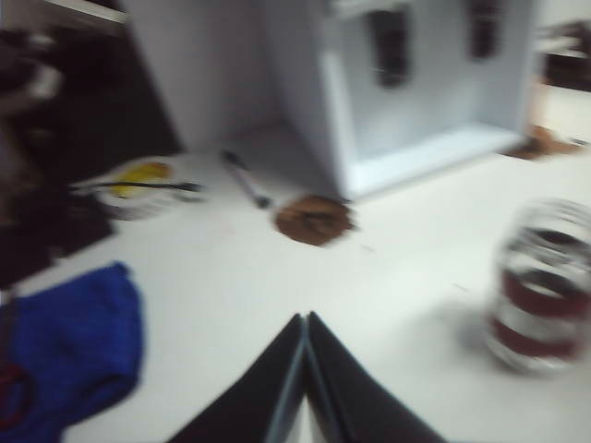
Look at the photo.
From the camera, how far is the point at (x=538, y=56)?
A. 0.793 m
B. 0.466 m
B
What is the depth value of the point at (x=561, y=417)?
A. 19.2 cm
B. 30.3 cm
B
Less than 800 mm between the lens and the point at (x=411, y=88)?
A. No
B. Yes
B
